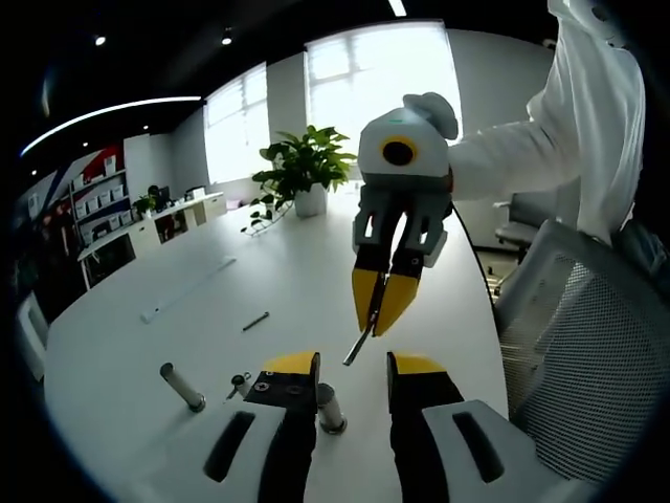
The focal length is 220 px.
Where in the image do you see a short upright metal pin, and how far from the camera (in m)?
[330,410], 0.137 m

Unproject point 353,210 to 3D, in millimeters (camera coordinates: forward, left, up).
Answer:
(890, -18, 188)

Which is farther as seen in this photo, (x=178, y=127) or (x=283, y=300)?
(x=178, y=127)

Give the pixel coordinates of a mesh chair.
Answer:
[586, 347]

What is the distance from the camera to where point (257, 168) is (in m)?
2.99

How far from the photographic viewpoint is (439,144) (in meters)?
0.14

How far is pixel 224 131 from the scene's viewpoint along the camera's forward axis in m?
2.94

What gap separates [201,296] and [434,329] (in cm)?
42.5

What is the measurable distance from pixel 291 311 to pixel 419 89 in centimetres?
249.4

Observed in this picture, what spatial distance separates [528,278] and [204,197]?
363.3 cm

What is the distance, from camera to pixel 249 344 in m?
0.26

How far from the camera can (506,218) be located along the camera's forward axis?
76.19 inches

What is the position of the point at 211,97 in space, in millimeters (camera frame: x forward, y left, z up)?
(2749, 2555, 2952)

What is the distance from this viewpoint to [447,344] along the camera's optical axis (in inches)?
9.49

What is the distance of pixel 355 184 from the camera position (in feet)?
4.95

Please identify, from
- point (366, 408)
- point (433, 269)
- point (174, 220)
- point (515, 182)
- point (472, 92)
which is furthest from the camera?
point (174, 220)

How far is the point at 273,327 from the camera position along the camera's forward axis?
294mm

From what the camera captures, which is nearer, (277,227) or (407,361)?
(407,361)

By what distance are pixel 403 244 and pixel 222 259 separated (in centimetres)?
52.9
